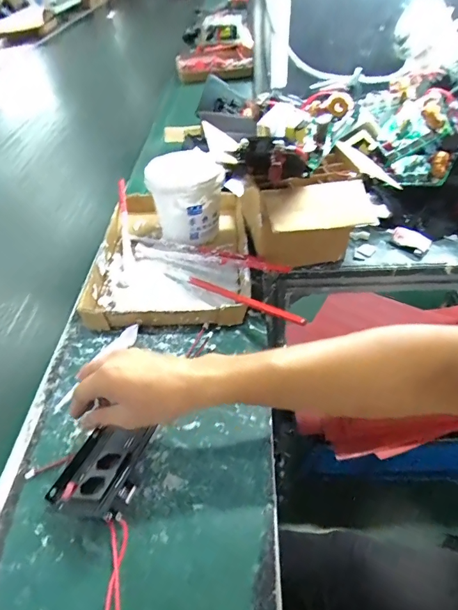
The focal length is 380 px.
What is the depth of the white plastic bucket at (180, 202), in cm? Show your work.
Opposite edges: (195, 147), (195, 245)
Actual size ≈ 16.7 cm
Apparent size = 245 - 147 = 98 px
Distance from the camera = focal length · actual size / apparent size = 380 · 16.7 / 98 = 64.8 cm
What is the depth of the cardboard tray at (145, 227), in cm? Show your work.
Opposite edges: (81, 292), (250, 292)
Actual size ≈ 28.8 cm
Apparent size = 250 - 81 = 169 px
Distance from the camera = focal length · actual size / apparent size = 380 · 28.8 / 169 = 64.8 cm
